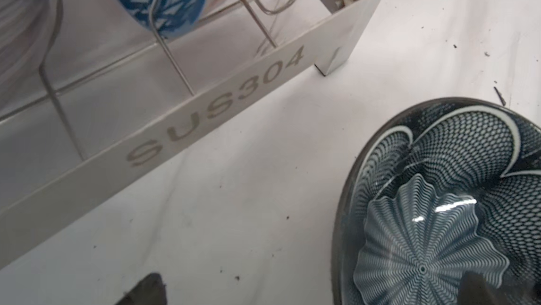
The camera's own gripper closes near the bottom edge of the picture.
Operator: does the gripper need to shift right to line up with the floral bowl at pixel (467, 194)
Return a boolean.
Robot: true
Operator: How far in the gripper's pointing direction does the floral bowl at pixel (467, 194) lie beyond the fingertips? Measure in mm. Leave out the unit.
Robot: 55
